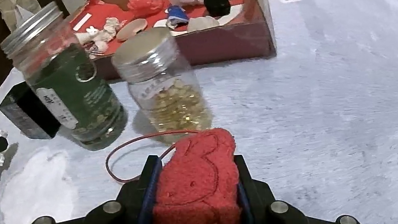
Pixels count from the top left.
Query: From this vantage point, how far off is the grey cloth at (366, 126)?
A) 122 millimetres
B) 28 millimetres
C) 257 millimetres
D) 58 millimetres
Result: A
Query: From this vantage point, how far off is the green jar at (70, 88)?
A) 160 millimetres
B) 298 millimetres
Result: A
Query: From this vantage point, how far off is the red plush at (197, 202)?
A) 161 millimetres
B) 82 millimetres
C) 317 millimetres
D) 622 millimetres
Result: B
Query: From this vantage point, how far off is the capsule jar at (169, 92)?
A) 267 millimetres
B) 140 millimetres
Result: B
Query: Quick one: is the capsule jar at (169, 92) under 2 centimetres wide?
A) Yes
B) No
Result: B
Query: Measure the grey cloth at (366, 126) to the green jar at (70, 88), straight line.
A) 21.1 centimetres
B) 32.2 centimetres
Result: A
